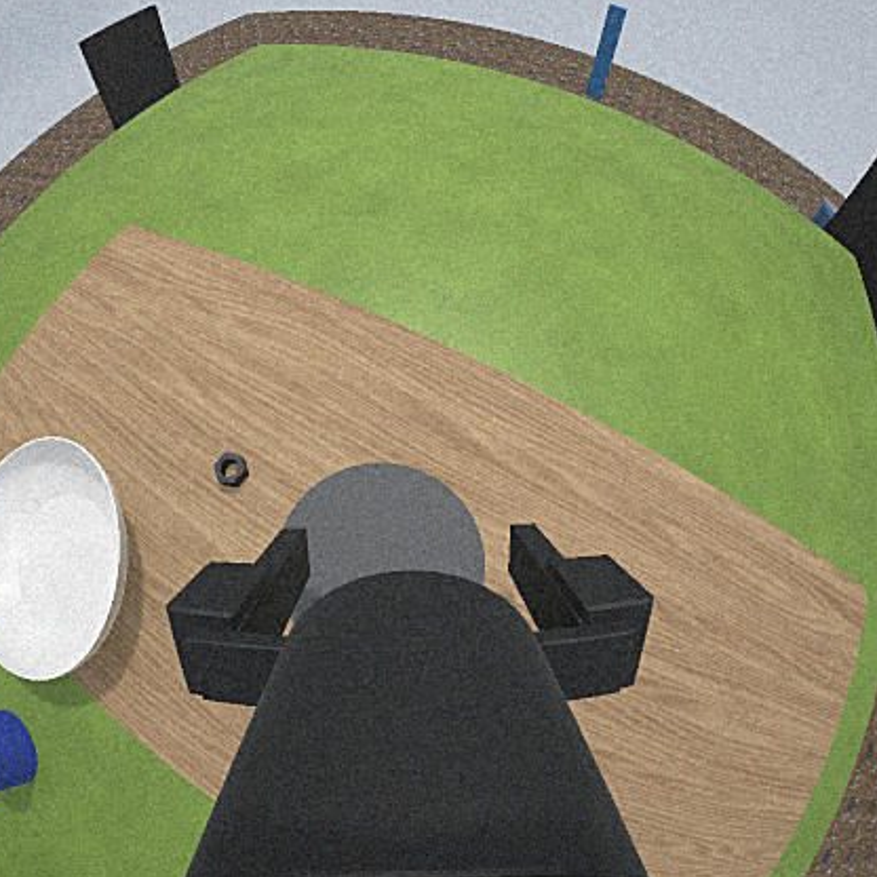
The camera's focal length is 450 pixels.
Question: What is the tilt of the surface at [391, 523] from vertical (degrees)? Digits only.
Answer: 90

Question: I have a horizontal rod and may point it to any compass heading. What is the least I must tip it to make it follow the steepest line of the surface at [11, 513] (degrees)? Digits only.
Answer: 41

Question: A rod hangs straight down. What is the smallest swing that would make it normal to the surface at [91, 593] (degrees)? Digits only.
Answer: 0

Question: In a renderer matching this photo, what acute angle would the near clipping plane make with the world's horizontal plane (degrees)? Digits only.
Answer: 23

